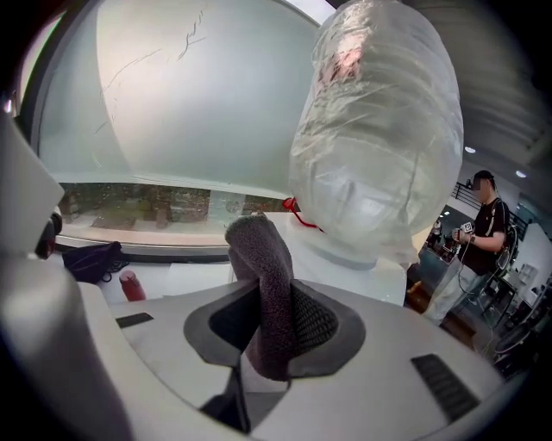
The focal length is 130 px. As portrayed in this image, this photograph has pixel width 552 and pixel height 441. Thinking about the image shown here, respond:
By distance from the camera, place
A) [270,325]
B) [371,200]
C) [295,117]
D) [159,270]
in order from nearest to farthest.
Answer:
[270,325]
[371,200]
[159,270]
[295,117]

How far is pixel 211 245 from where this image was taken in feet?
2.350

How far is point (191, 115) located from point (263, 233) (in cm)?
64.0

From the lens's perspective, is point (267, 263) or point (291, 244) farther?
point (291, 244)

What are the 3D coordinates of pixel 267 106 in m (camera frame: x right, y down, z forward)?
(-0.044, -0.555, 0.532)

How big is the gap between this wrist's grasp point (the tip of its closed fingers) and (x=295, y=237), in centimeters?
10.0

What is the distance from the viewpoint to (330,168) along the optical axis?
13.8 centimetres

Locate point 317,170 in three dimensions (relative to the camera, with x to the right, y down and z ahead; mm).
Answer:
(51, -58, 152)

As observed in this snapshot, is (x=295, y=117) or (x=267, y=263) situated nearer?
(x=267, y=263)

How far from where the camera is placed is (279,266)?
0.306ft

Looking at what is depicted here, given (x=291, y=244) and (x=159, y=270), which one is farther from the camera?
(x=159, y=270)

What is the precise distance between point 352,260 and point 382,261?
95mm

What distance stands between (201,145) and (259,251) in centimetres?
61.1

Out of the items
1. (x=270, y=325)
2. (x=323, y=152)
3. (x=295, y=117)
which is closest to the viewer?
(x=270, y=325)

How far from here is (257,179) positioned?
0.680 m

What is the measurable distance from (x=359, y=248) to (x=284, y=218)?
0.450ft

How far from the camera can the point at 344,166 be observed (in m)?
0.126

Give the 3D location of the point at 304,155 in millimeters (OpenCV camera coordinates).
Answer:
(39, -86, 167)

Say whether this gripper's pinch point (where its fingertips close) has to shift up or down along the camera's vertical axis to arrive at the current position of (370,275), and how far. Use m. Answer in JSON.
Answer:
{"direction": "down", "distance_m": 0.030}

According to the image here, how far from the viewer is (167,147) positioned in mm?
418

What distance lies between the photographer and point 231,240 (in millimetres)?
101

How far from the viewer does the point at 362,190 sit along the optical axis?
11.9 centimetres

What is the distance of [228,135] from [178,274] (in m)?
0.696

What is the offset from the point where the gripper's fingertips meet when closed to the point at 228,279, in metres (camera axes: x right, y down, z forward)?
(-0.233, 0.253, 0.482)

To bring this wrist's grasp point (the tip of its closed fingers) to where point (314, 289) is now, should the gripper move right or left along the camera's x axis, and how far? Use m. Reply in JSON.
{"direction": "right", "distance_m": 0.033}

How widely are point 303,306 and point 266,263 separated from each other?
0.133ft

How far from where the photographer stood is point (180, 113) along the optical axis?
37.9cm
